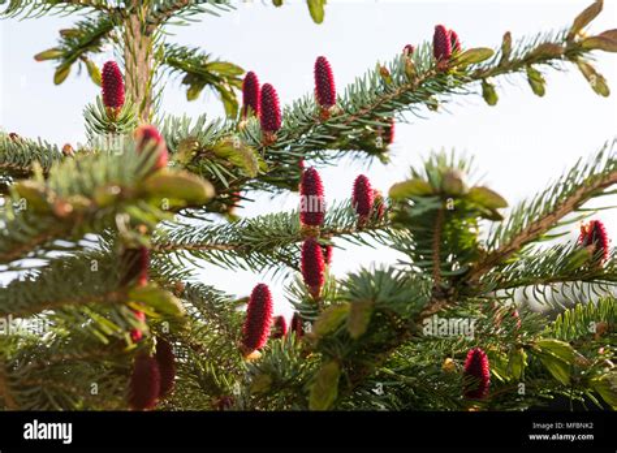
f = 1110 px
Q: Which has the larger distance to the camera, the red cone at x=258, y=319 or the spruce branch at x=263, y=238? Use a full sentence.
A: Looking at the red cone at x=258, y=319 and the spruce branch at x=263, y=238, the one further back is the spruce branch.
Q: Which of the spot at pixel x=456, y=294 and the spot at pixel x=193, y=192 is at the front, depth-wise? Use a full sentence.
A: Of the spot at pixel x=456, y=294 and the spot at pixel x=193, y=192, nearest the camera position is the spot at pixel x=193, y=192.
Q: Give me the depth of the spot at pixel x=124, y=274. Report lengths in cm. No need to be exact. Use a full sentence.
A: The spot at pixel x=124, y=274 is at a depth of 58cm.
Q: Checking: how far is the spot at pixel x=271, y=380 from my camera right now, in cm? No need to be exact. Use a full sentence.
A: The distance from the camera to the spot at pixel x=271, y=380 comes out to 69cm.
